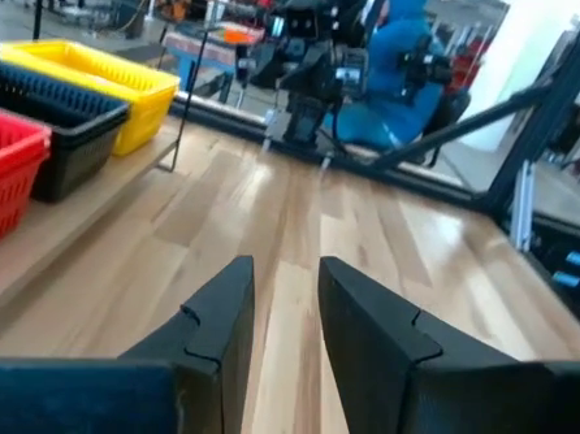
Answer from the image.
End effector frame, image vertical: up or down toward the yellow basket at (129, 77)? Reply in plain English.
Aiming the end effector at the yellow basket at (129, 77) requires, in the camera image, a move up.
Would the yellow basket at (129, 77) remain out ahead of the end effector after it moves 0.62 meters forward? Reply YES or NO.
NO.
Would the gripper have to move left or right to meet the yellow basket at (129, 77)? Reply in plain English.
Horizontally, the yellow basket at (129, 77) is offset from the gripper to the left.
